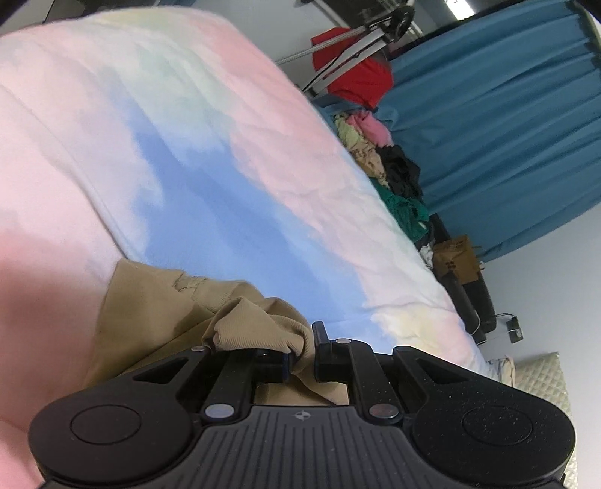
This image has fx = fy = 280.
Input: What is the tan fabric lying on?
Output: The pastel-coloured bedding
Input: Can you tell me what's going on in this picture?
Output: A black gripper is holding a piece of tan cloth over pastel-coloured bedding, with a pile of clothes and a blue curtain in the background.
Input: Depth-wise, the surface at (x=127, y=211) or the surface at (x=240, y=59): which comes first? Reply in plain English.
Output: The surface at (x=127, y=211) is nearer the lens.
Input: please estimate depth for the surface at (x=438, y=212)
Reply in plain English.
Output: Close to 1674 mm.
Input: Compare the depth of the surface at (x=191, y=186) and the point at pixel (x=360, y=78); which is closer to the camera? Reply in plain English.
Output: The surface at (x=191, y=186) is closer to the camera.
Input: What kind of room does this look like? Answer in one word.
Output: Bedroom
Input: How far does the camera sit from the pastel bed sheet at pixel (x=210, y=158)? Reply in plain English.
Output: Roughly 228 mm.
